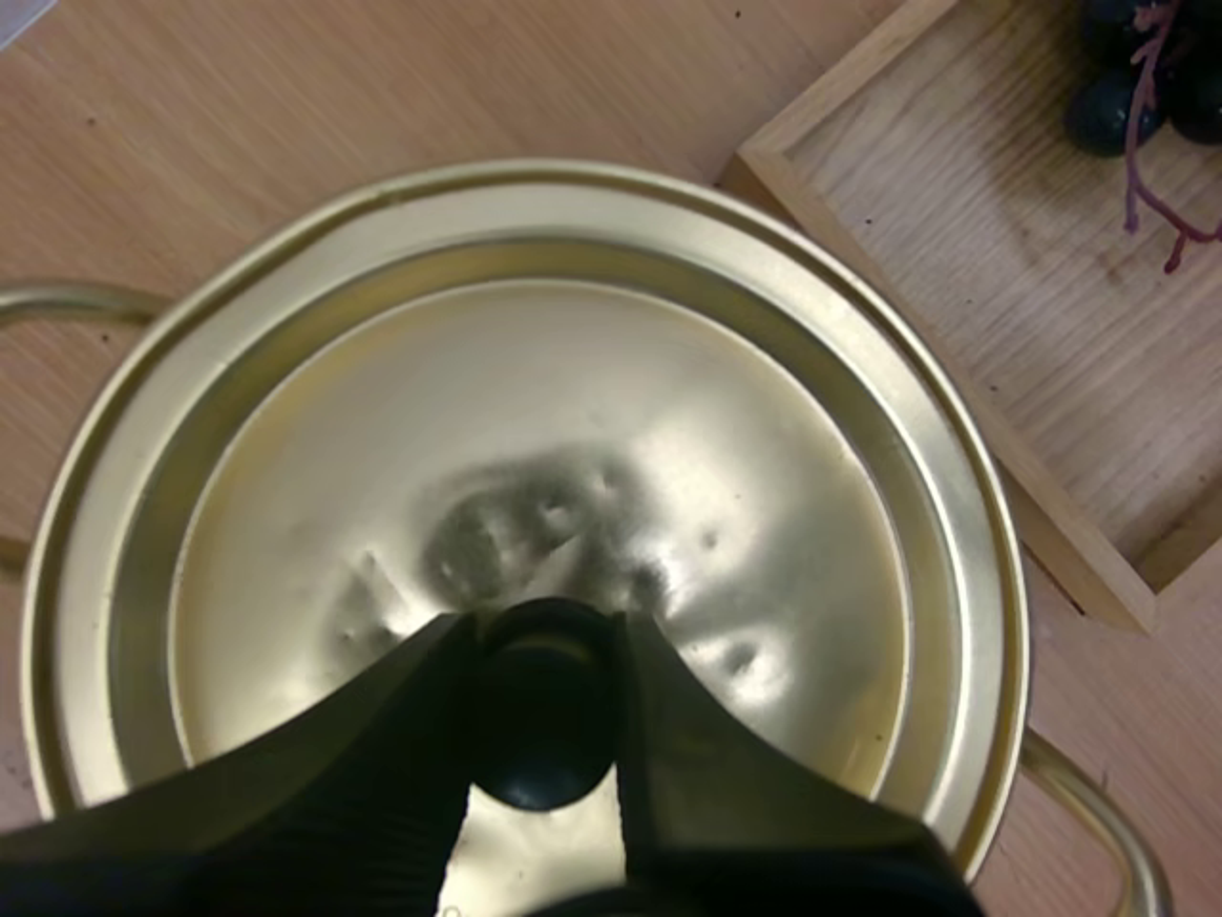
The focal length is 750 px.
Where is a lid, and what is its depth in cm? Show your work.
Location: (489, 386)
Edges: (64, 471), (1011, 533)
Size in pixels = √((1011 − 64)² + (533 − 471)²) = 949 px
Physical size ≈ 16.4 cm
Depth = focal length × physical size / size in pixels = 750 × 16.4 / 949 = 13.0 cm
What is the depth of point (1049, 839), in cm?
20.9
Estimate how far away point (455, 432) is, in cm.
13.8
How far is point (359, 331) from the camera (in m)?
0.135
